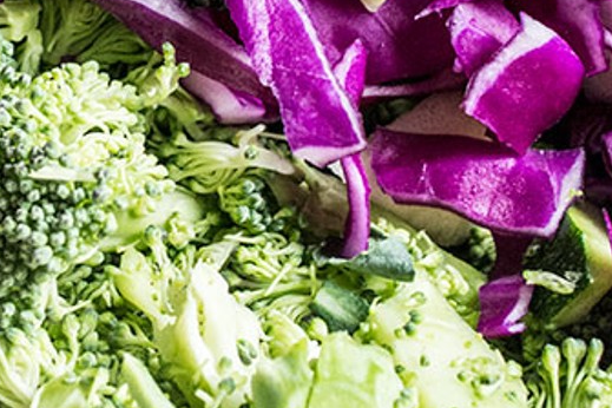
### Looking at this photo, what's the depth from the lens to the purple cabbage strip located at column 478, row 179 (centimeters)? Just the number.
27.2

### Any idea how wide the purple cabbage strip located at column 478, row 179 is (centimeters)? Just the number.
1.1

